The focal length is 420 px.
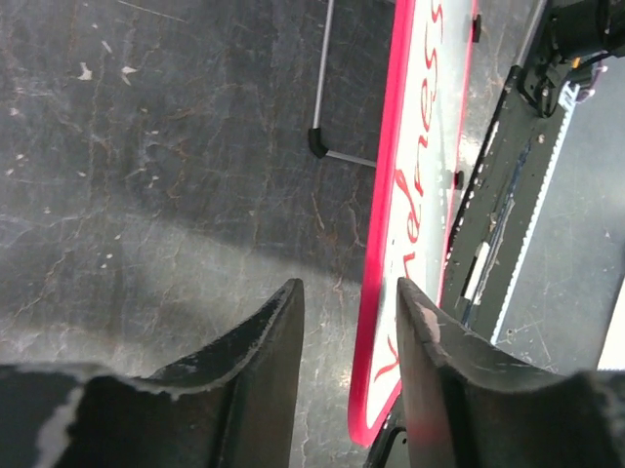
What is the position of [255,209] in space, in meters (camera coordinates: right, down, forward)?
(-0.044, -0.020, 0.342)

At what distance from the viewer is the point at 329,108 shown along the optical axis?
0.366m

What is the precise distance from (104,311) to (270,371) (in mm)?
241

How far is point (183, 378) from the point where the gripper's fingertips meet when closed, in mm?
84

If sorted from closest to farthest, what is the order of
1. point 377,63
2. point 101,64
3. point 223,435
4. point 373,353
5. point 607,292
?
point 223,435
point 373,353
point 101,64
point 377,63
point 607,292

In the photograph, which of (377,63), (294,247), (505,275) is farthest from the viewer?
(505,275)

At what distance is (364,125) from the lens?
38.4cm

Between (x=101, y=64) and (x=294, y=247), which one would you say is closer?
(x=101, y=64)

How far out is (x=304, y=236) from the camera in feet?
1.193

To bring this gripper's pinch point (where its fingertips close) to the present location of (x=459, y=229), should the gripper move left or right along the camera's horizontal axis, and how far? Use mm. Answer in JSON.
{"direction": "right", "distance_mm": 150}

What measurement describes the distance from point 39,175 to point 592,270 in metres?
0.674

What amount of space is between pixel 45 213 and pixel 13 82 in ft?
0.258

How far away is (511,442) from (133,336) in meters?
0.307

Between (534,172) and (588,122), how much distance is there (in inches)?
5.71

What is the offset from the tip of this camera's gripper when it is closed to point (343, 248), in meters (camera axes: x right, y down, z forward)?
(0.016, -0.006, 0.235)

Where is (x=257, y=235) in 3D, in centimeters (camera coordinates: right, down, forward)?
(-4.3, 0.1, 34.4)

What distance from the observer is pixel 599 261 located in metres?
0.599

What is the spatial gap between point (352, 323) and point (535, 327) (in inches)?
11.71

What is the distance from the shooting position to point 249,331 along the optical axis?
10.2 cm

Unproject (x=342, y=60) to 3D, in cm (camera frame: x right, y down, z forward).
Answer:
(2.7, -15.1, 36.7)

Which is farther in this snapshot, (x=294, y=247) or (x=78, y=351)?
(x=294, y=247)

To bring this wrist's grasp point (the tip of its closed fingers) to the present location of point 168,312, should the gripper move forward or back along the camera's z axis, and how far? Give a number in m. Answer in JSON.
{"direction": "forward", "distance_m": 0.169}

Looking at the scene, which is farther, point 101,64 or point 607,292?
point 607,292

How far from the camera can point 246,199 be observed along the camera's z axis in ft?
1.109

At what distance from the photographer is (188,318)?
325 millimetres

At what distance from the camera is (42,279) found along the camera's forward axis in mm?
281

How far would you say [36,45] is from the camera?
0.270 m
